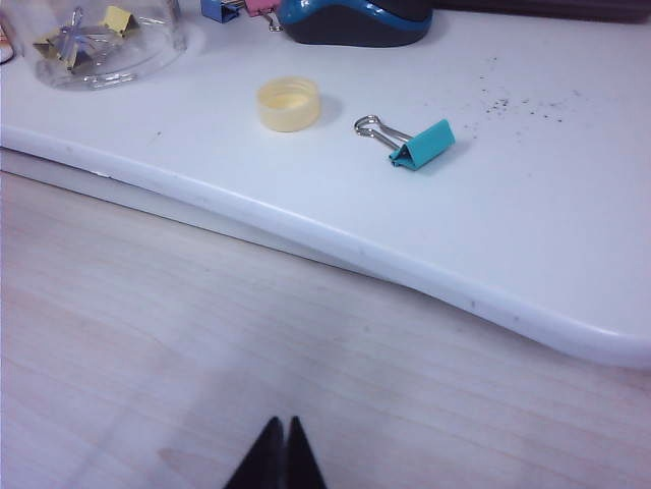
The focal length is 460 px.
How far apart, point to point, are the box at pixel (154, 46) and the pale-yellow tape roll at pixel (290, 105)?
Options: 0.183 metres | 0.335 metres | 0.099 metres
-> 0.099 metres
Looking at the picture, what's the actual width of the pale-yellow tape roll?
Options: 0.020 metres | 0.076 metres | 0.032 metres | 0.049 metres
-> 0.032 metres
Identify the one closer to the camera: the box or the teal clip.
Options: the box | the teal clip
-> the teal clip
